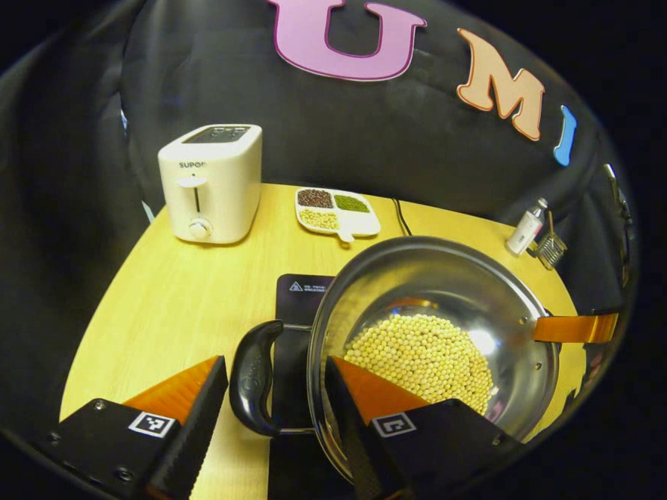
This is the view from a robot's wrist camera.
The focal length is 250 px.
Question: Distance of the surface at (196,169) relative to the black induction cooktop near (300,296)?
Answer: 20.0 centimeters

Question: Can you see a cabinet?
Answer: no

Question: Depth of the surface at (229,158) from the viewer?
Answer: 23.5 centimeters

Question: Where in the image can you see the white toaster?
Answer: (210,180)

